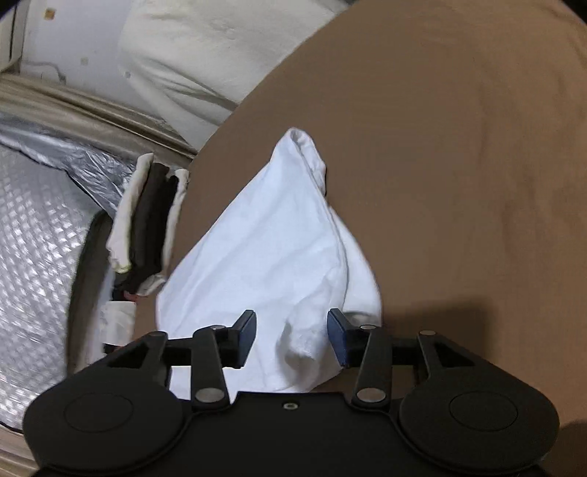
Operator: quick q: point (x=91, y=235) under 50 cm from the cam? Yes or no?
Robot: No
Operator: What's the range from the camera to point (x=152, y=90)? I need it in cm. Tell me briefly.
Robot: The camera is separated from point (x=152, y=90) by 86 cm.
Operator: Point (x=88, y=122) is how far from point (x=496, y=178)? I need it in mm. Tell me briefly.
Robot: Point (x=496, y=178) and point (x=88, y=122) are 1718 mm apart.
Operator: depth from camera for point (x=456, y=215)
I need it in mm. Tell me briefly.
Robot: The depth of point (x=456, y=215) is 155 mm.
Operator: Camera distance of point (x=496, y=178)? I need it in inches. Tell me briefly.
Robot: Seen from the camera, point (x=496, y=178) lies at a depth of 5 in.
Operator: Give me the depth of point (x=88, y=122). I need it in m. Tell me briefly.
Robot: Point (x=88, y=122) appears at a camera distance of 1.08 m.
